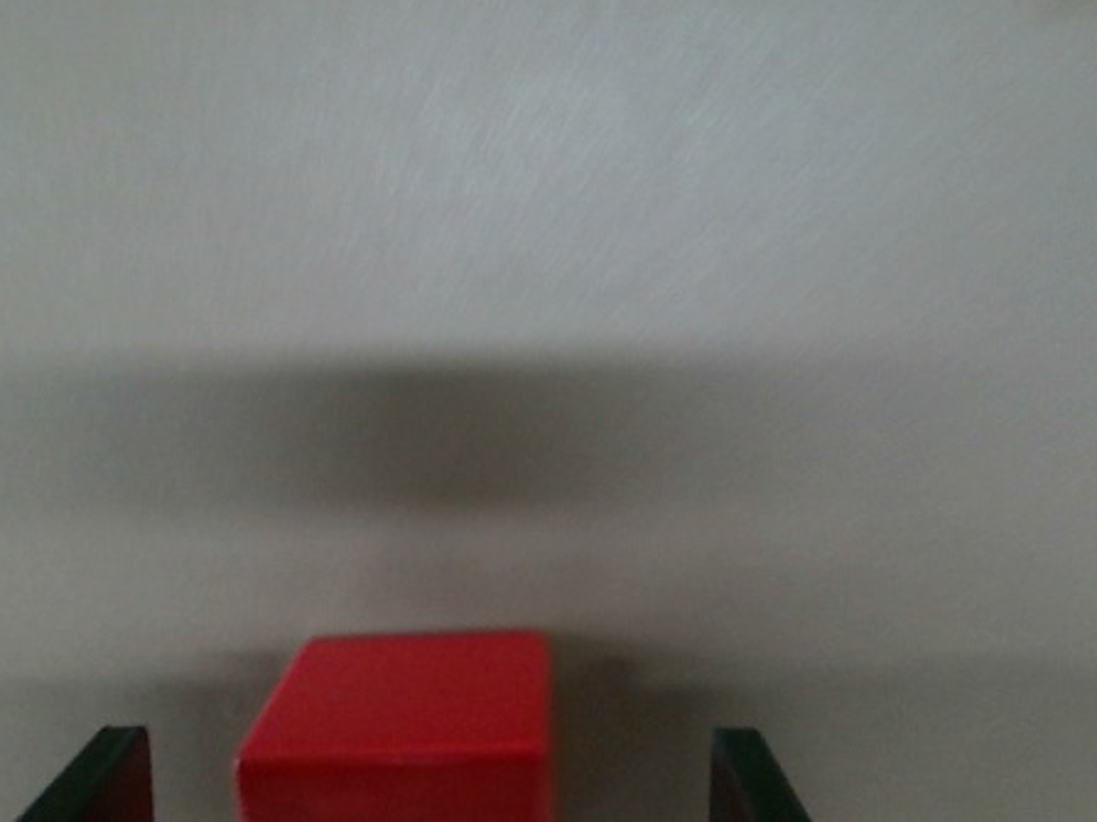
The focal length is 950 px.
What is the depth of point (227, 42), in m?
0.177
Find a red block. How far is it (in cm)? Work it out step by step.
Position in the image: (396, 759)
Edge pixels: (239, 801), (550, 801)
Size in pixels = 550 - 239 = 311 px
Real size ~ 4.7 cm
Distance from the camera = focal length * real size / size in pixels = 950 * 4.7 / 311 = 14.4 cm
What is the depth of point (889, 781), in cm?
19.0
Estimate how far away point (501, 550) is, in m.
0.187
